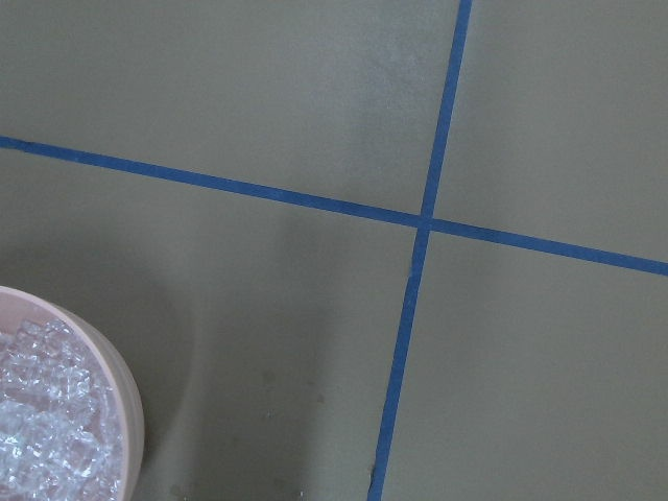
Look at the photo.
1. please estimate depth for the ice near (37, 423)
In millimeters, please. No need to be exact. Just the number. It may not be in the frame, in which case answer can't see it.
325
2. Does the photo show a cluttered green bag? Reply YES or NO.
NO
